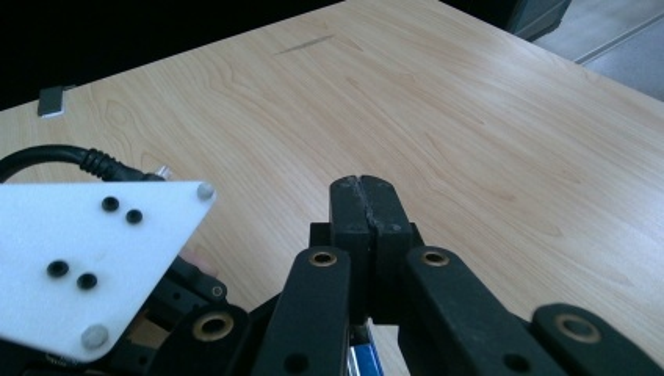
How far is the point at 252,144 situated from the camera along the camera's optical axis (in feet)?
1.03

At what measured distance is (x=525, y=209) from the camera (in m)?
0.27

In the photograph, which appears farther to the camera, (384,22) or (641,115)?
(384,22)

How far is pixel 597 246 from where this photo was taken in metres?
0.25

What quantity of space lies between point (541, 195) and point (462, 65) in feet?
0.65

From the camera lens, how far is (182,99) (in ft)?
1.17

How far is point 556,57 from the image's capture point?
421mm

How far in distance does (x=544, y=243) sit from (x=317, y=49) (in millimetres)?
326

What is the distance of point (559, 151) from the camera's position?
12.43 inches

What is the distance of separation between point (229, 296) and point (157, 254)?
0.448ft

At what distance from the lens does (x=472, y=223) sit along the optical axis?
0.27 m

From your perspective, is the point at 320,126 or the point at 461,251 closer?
the point at 461,251

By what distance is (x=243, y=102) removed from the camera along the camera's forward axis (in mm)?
354

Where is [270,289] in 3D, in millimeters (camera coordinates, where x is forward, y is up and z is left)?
(228, -68, 41)

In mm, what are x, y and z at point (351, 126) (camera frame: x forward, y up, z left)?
(333, 60, -20)

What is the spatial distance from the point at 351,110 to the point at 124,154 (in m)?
0.22

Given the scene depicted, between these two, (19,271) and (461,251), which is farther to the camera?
(461,251)

